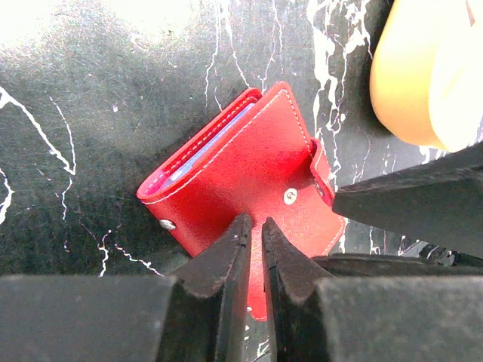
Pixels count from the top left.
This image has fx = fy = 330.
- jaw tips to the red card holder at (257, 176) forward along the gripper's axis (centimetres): 1.4
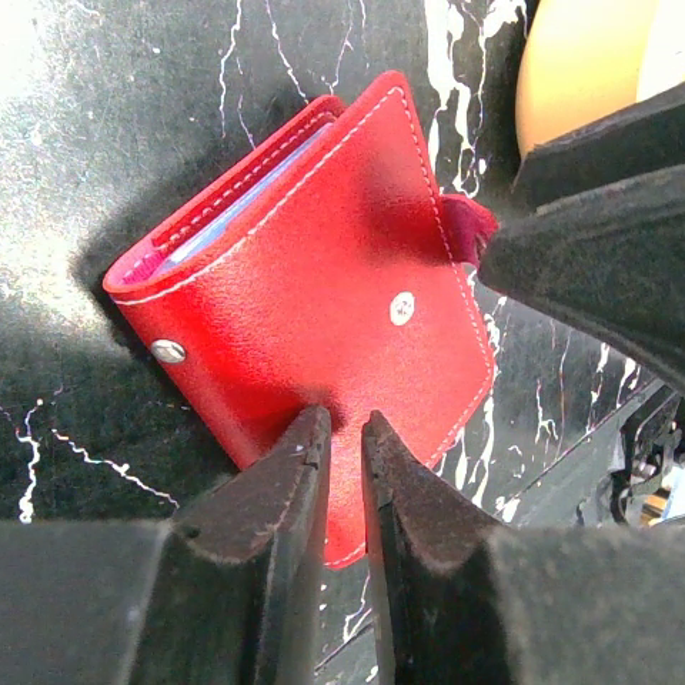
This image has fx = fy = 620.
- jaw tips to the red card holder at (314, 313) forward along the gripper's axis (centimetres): 1.0
